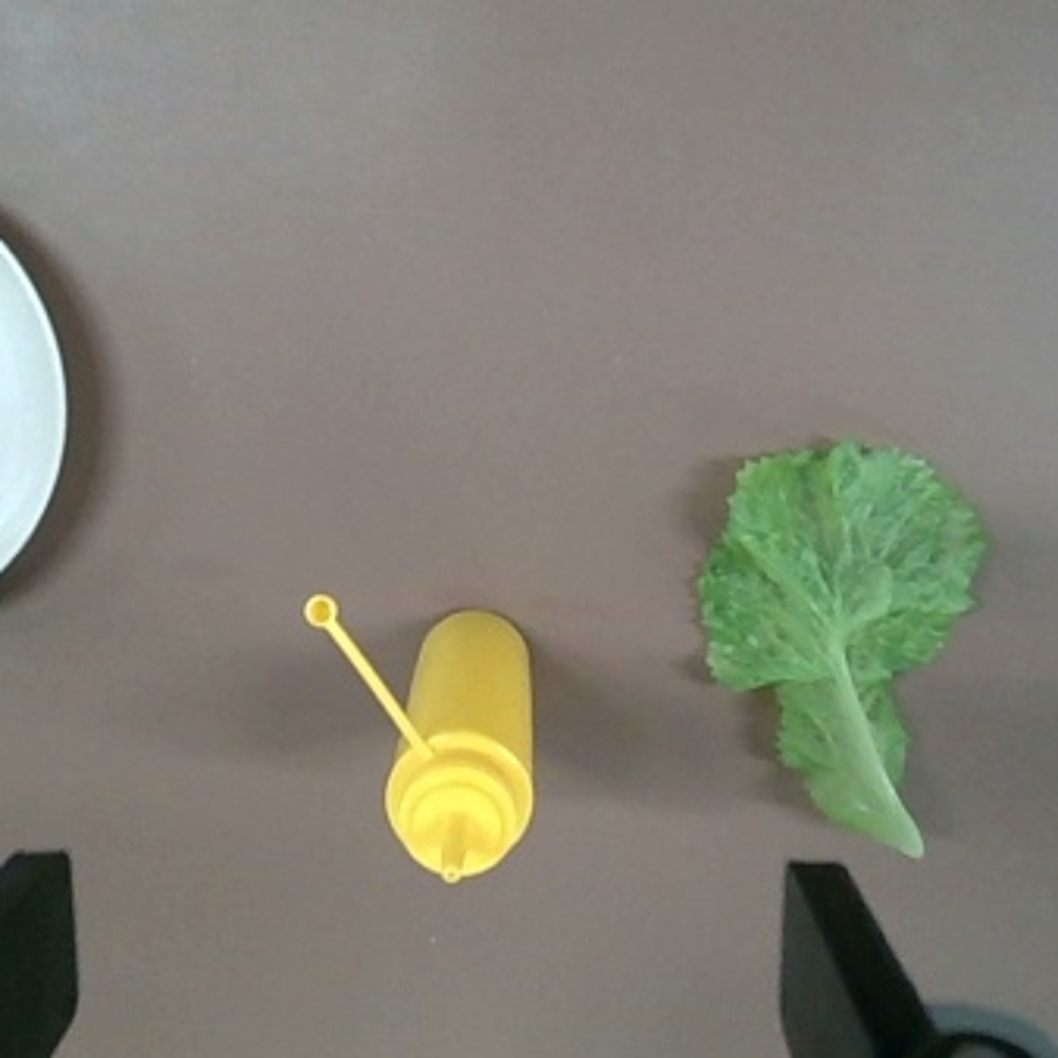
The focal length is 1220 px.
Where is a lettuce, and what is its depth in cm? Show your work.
Position in the image: (834, 583)
Opposite edges: (799, 771), (866, 449)
Size in pixels = √((866 − 799)² + (771 − 449)²) = 329 px
Physical size ≈ 13.9 cm
Depth = focal length × physical size / size in pixels = 1220 × 13.9 / 329 = 51.5 cm
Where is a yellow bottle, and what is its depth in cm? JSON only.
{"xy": [458, 793], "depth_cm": 38.0}
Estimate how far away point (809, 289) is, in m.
0.498
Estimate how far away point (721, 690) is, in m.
0.528
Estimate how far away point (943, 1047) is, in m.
0.108
